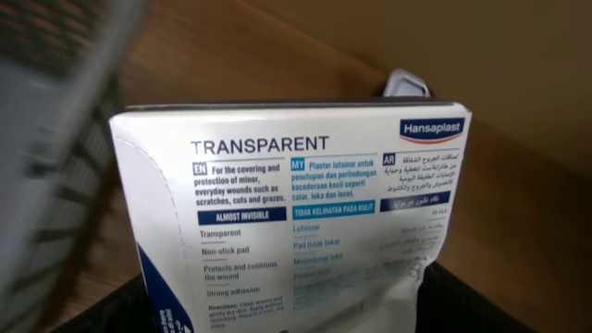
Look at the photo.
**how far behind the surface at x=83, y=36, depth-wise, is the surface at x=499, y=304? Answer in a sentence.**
The surface at x=499, y=304 is 19.3 centimeters farther back.

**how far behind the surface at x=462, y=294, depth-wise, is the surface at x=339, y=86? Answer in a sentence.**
The surface at x=339, y=86 is 53.8 centimeters farther back.

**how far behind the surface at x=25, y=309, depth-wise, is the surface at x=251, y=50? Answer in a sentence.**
The surface at x=251, y=50 is 24.1 centimeters farther back.

